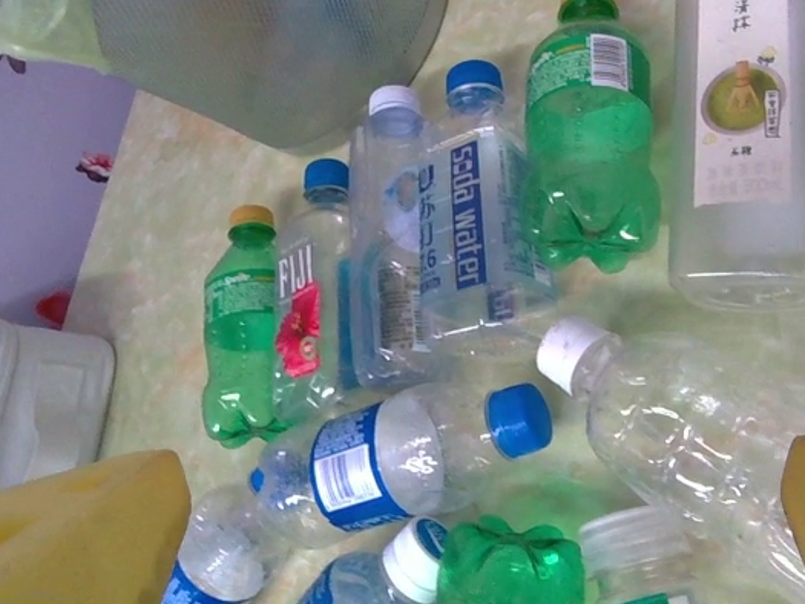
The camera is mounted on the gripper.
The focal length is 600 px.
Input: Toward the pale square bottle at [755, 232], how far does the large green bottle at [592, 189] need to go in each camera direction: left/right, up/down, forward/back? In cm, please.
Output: Right 4.9 centimeters, down 1.8 centimeters, back 3.9 centimeters.
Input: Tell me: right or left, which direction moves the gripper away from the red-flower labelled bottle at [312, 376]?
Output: Right.
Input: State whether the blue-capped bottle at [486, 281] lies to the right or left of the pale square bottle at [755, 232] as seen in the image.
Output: Left.
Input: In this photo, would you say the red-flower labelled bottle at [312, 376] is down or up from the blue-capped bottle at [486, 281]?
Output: Down.
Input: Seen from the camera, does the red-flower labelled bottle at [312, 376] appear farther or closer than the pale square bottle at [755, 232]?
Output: Farther.
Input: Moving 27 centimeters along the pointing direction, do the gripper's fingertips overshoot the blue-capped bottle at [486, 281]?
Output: Yes.
